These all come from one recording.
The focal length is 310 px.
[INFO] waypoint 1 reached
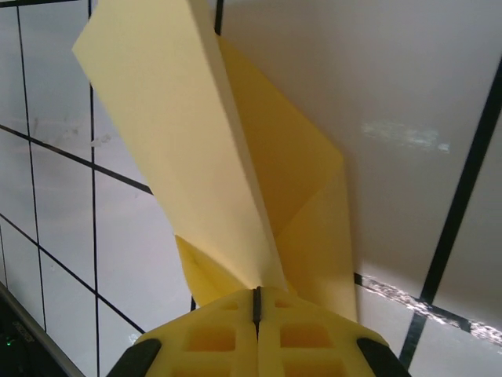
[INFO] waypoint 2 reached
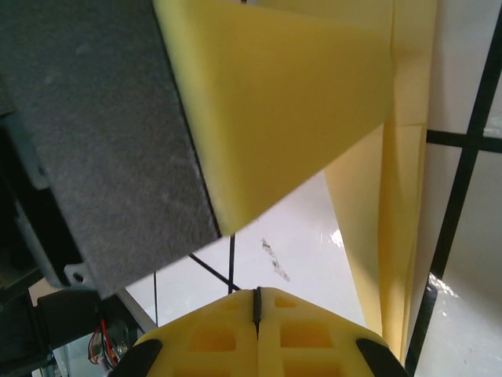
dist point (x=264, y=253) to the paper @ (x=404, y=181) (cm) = 8.1
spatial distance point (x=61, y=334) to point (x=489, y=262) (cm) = 40.1
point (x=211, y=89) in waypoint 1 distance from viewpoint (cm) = 8.2
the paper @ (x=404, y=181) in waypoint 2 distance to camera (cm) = 10.0
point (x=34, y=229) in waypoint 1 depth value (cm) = 28.7
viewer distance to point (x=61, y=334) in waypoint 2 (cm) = 34.1
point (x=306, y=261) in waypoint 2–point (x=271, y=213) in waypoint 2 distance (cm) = 2.9
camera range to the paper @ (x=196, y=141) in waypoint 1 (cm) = 9.9
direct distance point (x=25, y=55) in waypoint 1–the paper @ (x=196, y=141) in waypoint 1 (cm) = 22.4
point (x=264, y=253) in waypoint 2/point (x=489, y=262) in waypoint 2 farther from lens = point (x=264, y=253) in waypoint 2
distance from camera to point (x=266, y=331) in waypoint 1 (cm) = 6.6
